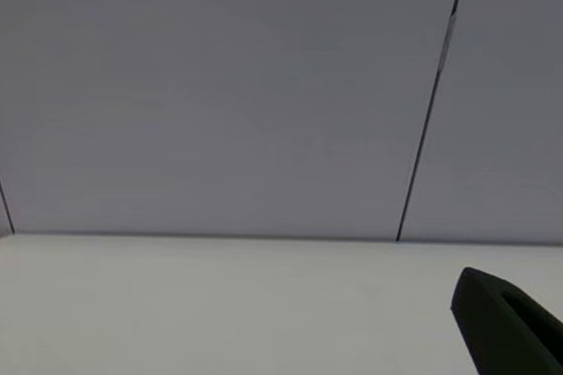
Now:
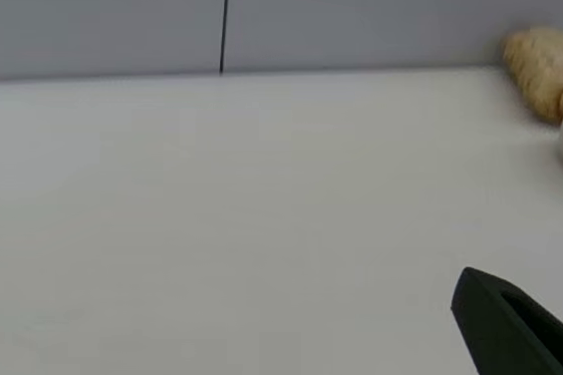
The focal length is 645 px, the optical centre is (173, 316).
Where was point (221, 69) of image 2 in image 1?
[399, 237]
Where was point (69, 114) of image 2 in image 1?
[249, 286]
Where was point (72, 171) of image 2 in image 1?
[248, 369]
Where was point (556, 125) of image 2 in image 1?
out of view
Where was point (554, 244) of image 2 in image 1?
out of view
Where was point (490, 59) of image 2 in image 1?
out of view
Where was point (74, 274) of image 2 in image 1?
out of view
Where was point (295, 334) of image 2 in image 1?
out of view
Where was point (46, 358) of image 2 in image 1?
out of view
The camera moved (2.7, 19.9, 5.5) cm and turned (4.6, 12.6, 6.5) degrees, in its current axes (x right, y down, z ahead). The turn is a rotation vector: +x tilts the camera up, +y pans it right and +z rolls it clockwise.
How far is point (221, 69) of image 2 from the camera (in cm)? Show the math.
Match in image 1: (399, 237)
Lens distortion: small
Without the rotation = (399, 237) rotated by (-4.6, -12.6, -6.5) degrees = (241, 276)
Disparity in y = 276 - 69 = 207 px
Pixels from centre = 276 - 316 = -40 px
Depth = (focal length · move down - pixels from centre · move ahead) / disparity = (645 · 19.9 - (-40) · 5.5) / 207 = (12835.5 - (-220)) / 207 = 13055.5 / 207 = 63.1 cm
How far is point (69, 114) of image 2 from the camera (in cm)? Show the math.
Match in image 1: (249, 286)
Lens distortion: small
Without the rotation = (249, 286) rotated by (-4.6, -12.6, -6.5) degrees = (106, 338)
Disparity in y = 338 - 114 = 224 px
Pixels from centre = 338 - 316 = 22 px
Depth = (focal length · move down - pixels from centre · move ahead) / disparity = (645 · 19.9 - 22 · 5.5) / 224 = (12835.5 - 121) / 224 = 12714.5 / 224 = 56.8 cm
